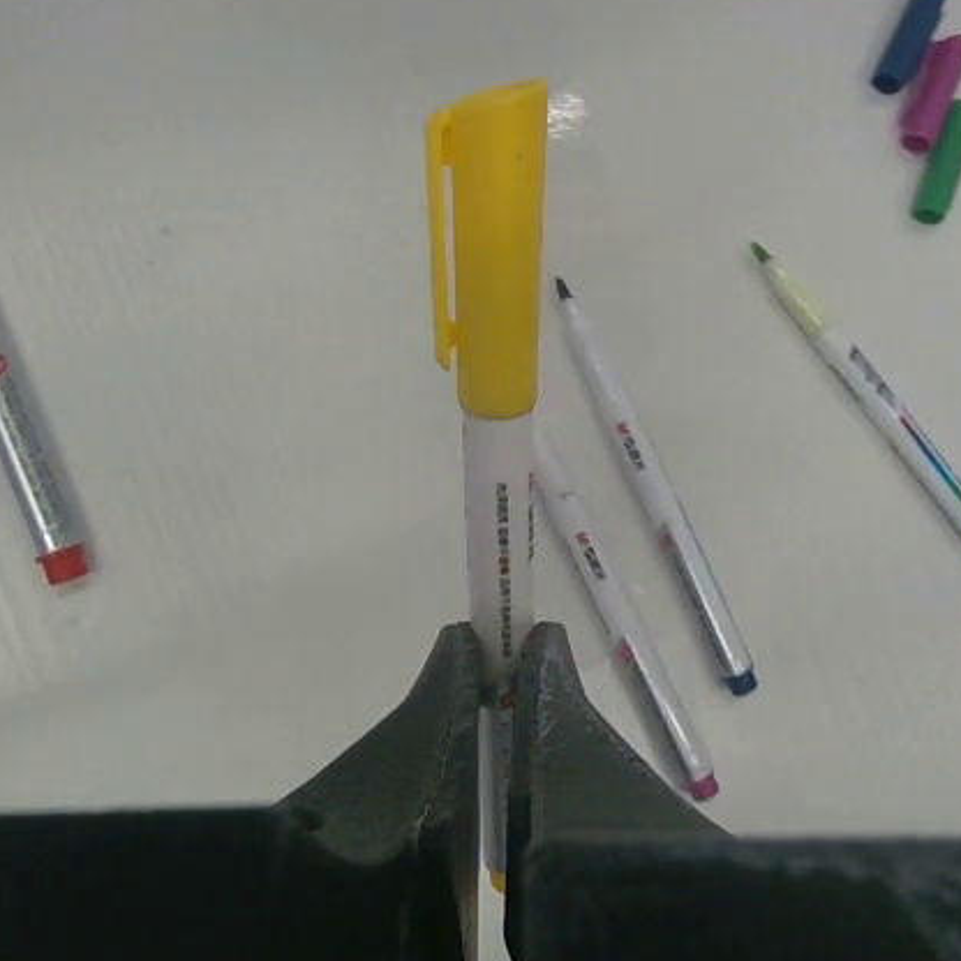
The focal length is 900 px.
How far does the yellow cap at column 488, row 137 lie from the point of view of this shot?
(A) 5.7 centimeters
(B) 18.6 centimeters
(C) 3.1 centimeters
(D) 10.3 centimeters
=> (D)
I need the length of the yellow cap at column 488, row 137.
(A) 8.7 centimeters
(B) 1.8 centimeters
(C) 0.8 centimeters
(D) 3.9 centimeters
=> (D)
